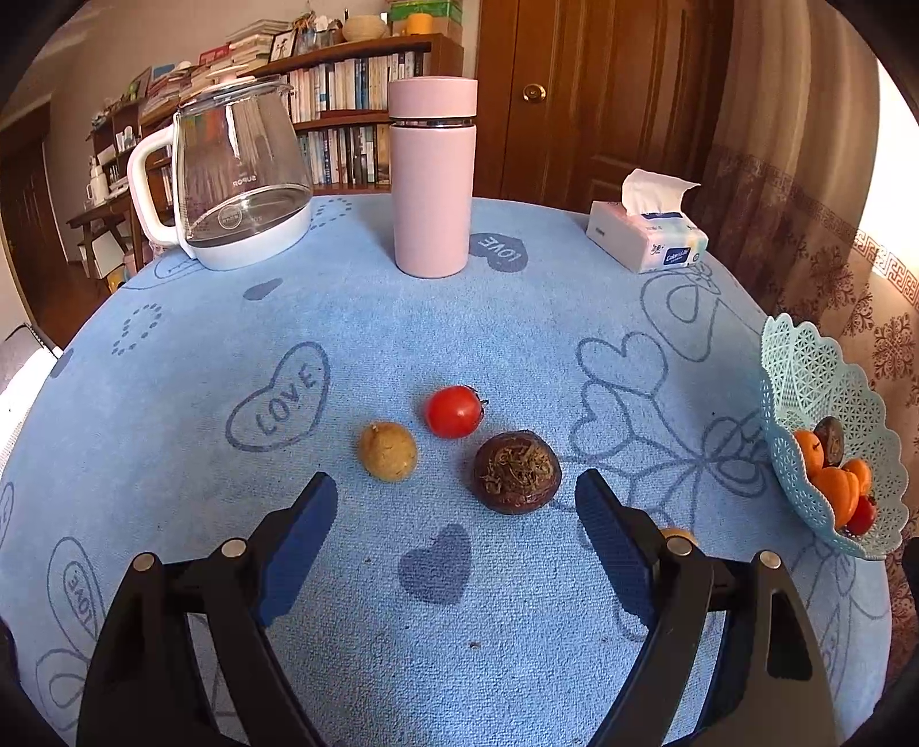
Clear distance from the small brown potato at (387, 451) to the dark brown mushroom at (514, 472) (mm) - 26 millimetres
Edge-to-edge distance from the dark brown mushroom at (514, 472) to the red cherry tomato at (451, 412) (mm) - 15 millimetres
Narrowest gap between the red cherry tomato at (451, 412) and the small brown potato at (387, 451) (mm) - 14 millimetres
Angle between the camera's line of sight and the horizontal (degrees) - 47 deg
